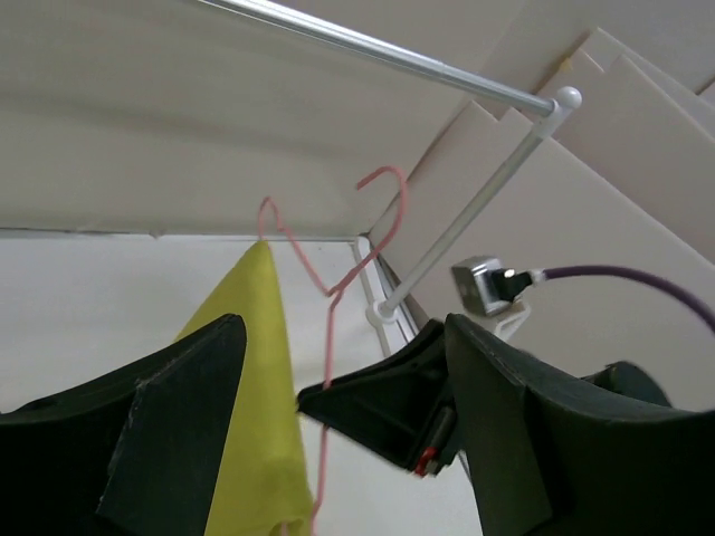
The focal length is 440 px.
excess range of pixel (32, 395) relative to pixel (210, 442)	40.8cm
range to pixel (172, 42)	51.9cm
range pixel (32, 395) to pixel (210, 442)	55.1cm
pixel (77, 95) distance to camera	52.5cm
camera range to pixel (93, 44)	48.7cm
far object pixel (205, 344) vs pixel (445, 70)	pixel (445, 70)
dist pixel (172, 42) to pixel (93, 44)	8.4cm
